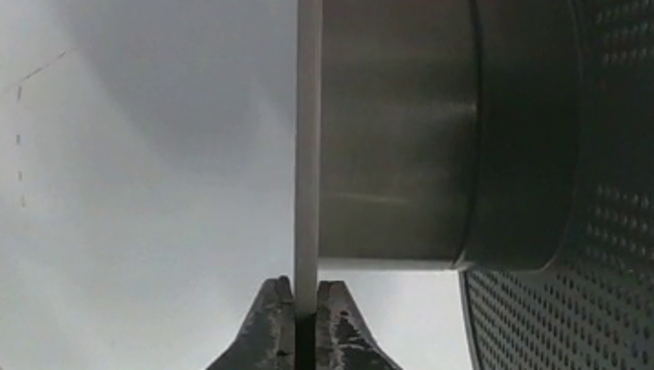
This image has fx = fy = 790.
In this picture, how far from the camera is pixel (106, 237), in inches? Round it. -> 13
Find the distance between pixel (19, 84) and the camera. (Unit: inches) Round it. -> 13
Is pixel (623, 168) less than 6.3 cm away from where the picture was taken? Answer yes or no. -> no
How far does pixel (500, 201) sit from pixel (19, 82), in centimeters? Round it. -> 23
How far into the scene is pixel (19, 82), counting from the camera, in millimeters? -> 331
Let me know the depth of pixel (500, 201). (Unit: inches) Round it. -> 7
